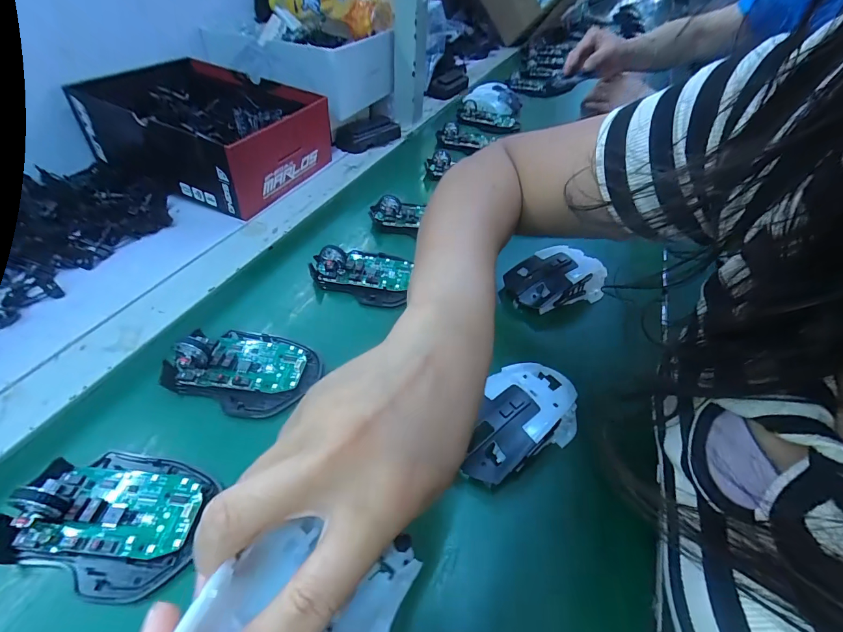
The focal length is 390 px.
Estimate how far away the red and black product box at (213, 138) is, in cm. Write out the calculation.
Edges: (62, 87), (326, 164)
Physical size ≈ 37.3 cm
Size in the image = √((326 − 62)² + (164 − 87)²) = 275 px
Distance from the camera = focal length × physical size ÷ size in the image = 390 × 37.3 ÷ 275 = 52.9 cm
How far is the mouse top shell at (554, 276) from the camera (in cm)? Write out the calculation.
Edges: (502, 290), (606, 267)
Physical size ≈ 10.4 cm
Size in the image = √((606 − 502)² + (290 − 267)²) = 107 px
Distance from the camera = focal length × physical size ÷ size in the image = 390 × 10.4 ÷ 107 = 37.9 cm
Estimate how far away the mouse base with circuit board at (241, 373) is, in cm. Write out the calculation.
Edges: (162, 361), (319, 379)
Physical size ≈ 12.4 cm
Size in the image = √((319 − 162)² + (379 − 361)²) = 158 px
Distance from the camera = focal length × physical size ÷ size in the image = 390 × 12.4 ÷ 158 = 30.6 cm
